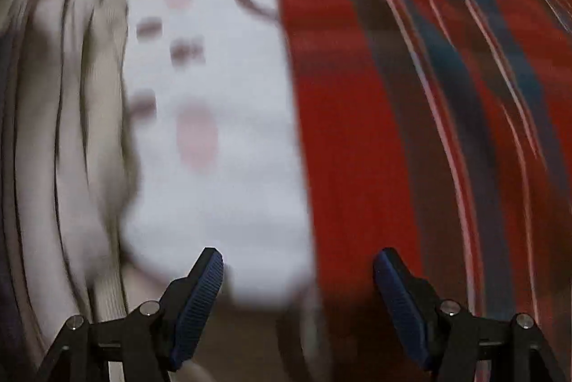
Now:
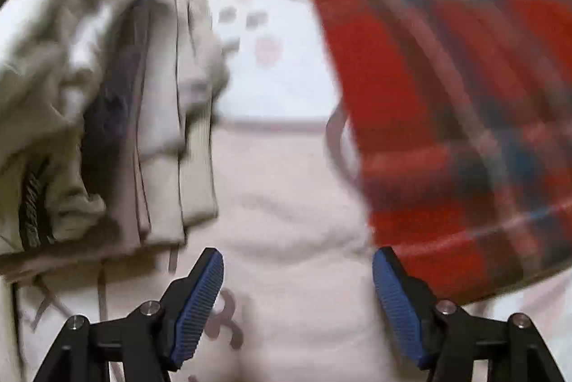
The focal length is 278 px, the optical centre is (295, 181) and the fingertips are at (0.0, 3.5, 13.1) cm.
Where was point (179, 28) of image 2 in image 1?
[64, 83]
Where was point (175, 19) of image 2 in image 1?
[58, 65]
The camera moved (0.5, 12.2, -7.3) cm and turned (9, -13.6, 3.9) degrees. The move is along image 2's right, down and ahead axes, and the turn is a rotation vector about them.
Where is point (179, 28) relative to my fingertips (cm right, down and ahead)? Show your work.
Match in image 1: (64, 83)
Lens distortion: too large to triangulate
Depth by eye ≈ 21.4 cm
Right of the camera ≈ -10.8 cm
Down from the camera ≈ -14.2 cm
Offset = (right, down, depth) - fingertips = (-10.8, -14.2, 21.4) - (0.0, 3.5, 13.1) = (-10.8, -17.7, 8.3) cm
Would closing now pinch that exact spot? no
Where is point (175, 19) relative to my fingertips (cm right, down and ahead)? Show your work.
Match in image 1: (58, 65)
Lens distortion: too large to triangulate
Depth by eye ≈ 21.3 cm
Right of the camera ≈ -11.4 cm
Down from the camera ≈ -15.3 cm
Offset = (right, down, depth) - fingertips = (-11.4, -15.3, 21.3) - (0.0, 3.5, 13.1) = (-11.4, -18.8, 8.2) cm
Would closing now pinch that exact spot? no
